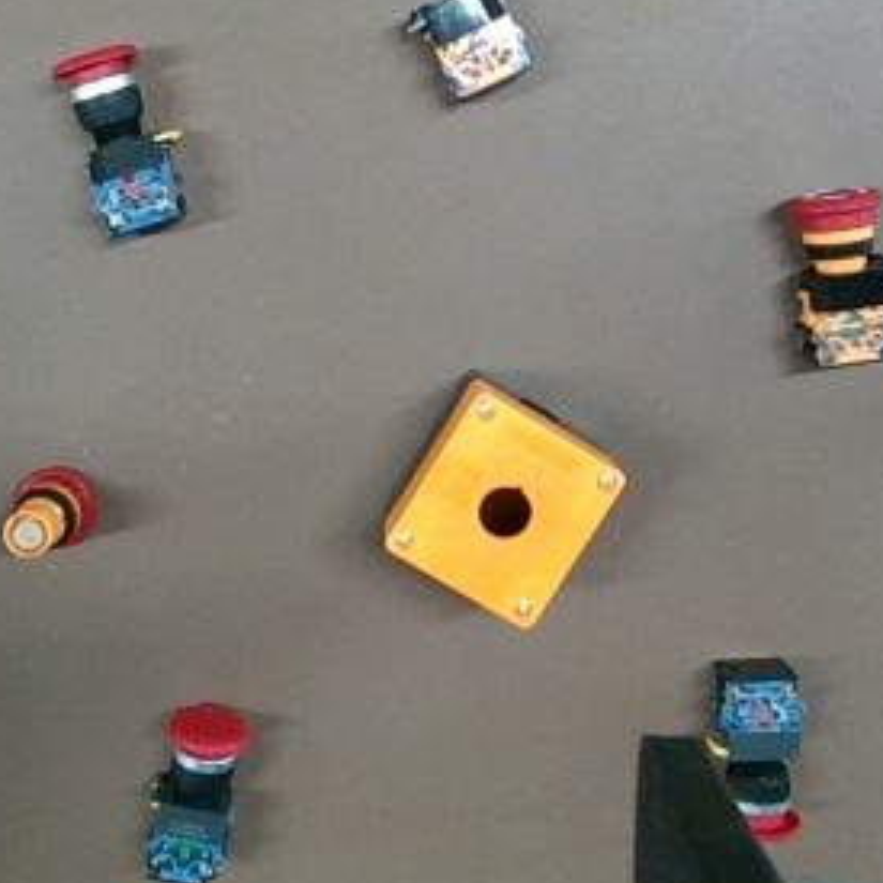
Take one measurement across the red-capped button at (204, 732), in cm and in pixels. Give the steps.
True span ≈ 3.6 cm
Edges: (171, 732), (252, 732)
Span in the image = 252 - 171 = 81 px
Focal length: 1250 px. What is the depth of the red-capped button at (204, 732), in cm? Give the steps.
Distance from the camera = focal length × true span / span in the image = 1250 × 3.6 / 81 = 55.6 cm
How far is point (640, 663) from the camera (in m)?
0.584
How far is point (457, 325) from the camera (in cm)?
56.2
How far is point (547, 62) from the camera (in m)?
0.545
